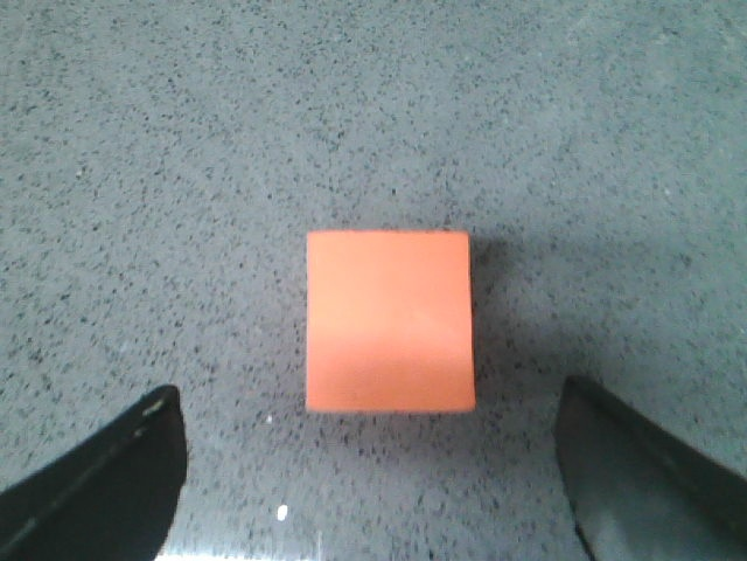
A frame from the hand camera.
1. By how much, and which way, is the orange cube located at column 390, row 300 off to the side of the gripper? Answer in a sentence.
Lining my fingers up with the orange cube located at column 390, row 300 takes a sideways move of 4 mm to the right.
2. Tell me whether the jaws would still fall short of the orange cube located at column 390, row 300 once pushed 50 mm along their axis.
yes
